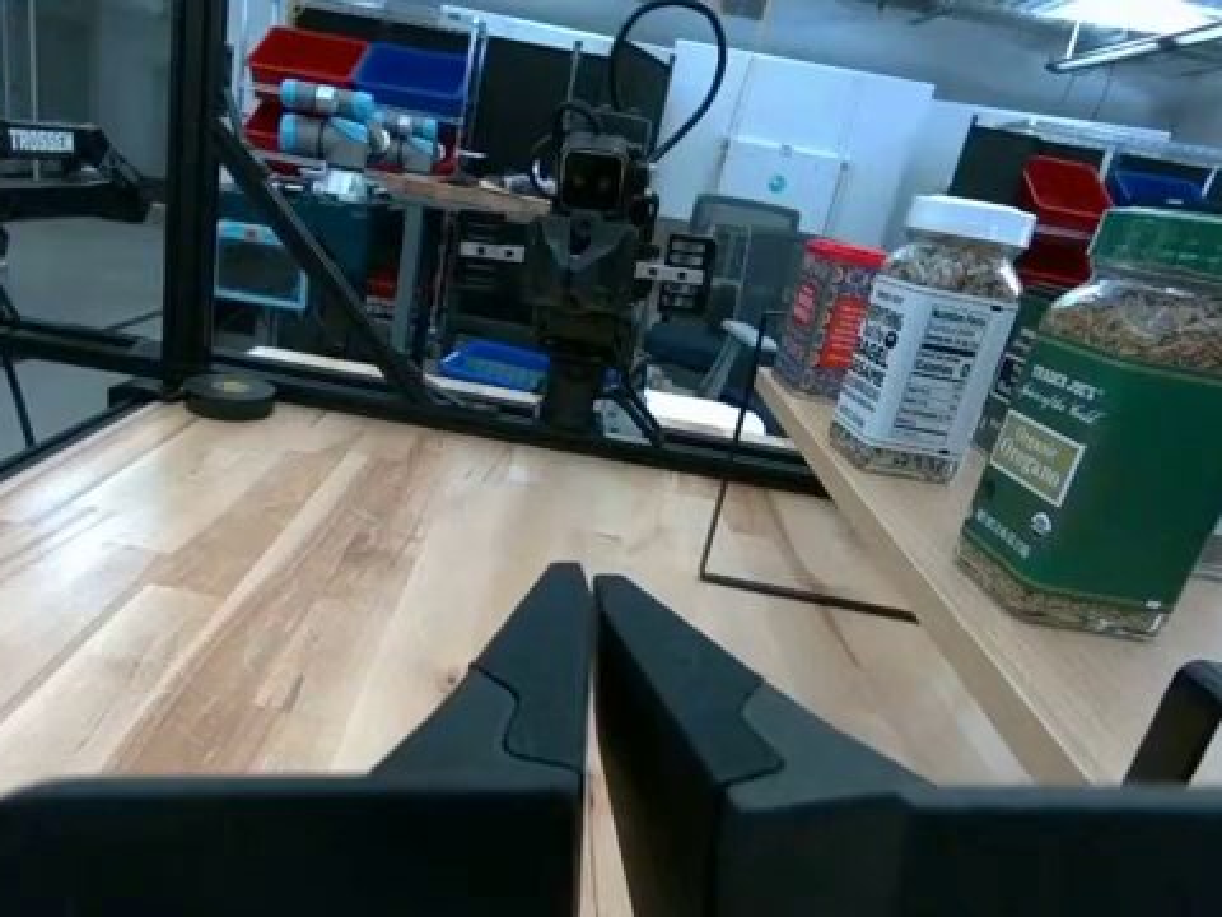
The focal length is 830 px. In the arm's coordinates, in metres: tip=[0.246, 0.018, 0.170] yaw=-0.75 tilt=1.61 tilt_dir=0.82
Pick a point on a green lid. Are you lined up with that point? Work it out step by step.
Green lid: at (1167, 240)
Going straight down, the gripper lands: below the image
Error right in the image ~ 0.138 m
Error up in the image ~ 0.104 m
Image right, in the arm's axes = (cos(yaw), sin(yaw)) = (cos(-0.75), sin(-0.75)) = (0.732, -0.682)
Image up, in the arm's axes = (-sin(yaw), cos(yaw)) = (0.682, 0.732)
Move = error right * image right + error up * image up = 0.138 * (0.732, -0.682) + 0.104 * (0.682, 0.732) = (0.172, -0.018) m
Target = tip + move = (0.246, 0.018) + (0.172, -0.018) = (0.418, 0.000) m
Distance to move = sqrt(0.172**2 + (-0.018)**2) = 0.173 m
Lined up (within 0.02 m)? 0.173 >= 0.02, so no
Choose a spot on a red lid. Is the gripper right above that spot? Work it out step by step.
Red lid: at (833, 250)
Going straight down, the gripper lands: below the image
Error right in the image ~ 0.155 m
Error up in the image ~ 0.348 m
Image right, in the arm's axes = (cos(yaw), sin(yaw)) = (cos(-0.75), sin(-0.75)) = (0.732, -0.682)
Image up, in the arm's axes = (-sin(yaw), cos(yaw)) = (0.682, 0.732)
Move = error right * image right + error up * image up = 0.155 * (0.732, -0.682) + 0.348 * (0.682, 0.732) = (0.351, 0.149) m
Target = tip + move = (0.246, 0.018) + (0.351, 0.149) = (0.597, 0.167) m
Distance to move = sqrt(0.351**2 + 0.149**2) = 0.381 m
Lined up (within 0.02 m)? 0.381 >= 0.02, so no
